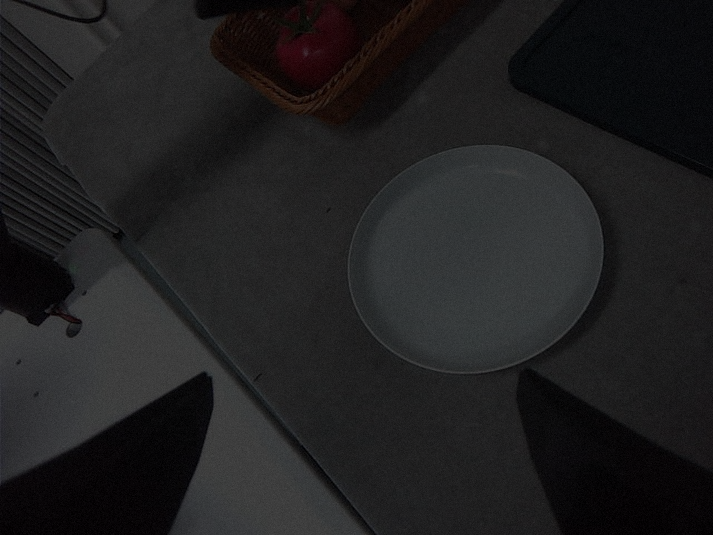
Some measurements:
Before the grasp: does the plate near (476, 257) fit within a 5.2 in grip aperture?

Nope

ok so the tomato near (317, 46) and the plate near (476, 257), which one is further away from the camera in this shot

Of the two, the tomato near (317, 46) and the plate near (476, 257), the farther is the tomato.

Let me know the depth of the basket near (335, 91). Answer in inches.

From the viewpoint of this photo, the basket near (335, 91) is 16.8 in away.

